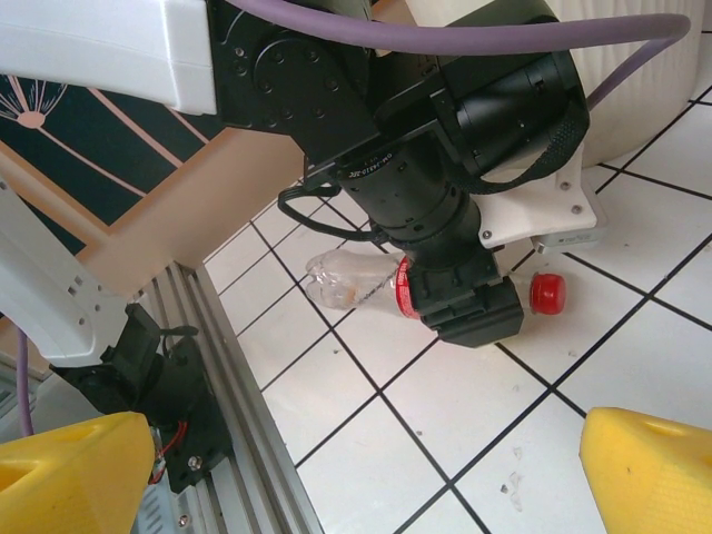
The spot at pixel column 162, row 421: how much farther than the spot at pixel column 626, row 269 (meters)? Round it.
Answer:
0.11 metres
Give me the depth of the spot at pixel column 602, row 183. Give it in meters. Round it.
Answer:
0.40 metres
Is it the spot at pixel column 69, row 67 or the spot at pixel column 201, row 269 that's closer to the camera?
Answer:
the spot at pixel column 69, row 67
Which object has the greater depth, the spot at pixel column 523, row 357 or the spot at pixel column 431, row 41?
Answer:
the spot at pixel column 523, row 357
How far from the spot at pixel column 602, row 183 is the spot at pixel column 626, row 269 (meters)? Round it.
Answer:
0.10 metres
